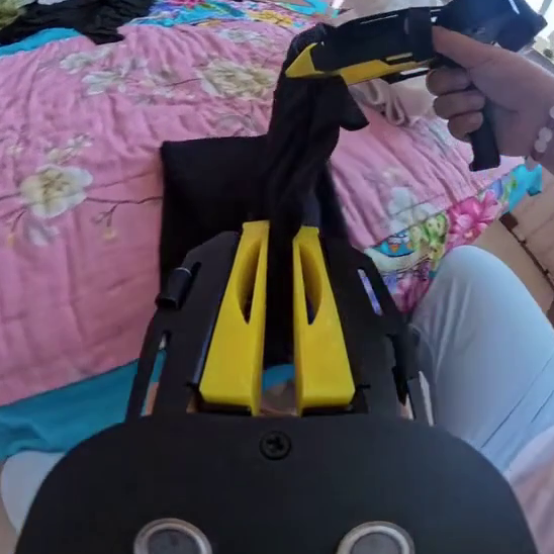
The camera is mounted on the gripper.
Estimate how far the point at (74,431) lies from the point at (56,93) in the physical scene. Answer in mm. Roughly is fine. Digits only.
535
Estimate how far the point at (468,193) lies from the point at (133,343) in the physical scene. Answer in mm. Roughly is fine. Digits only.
598
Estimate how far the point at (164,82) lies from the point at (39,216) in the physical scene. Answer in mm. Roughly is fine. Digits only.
362
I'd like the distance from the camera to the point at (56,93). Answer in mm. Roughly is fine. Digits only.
353
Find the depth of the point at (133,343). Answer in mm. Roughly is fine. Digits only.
250
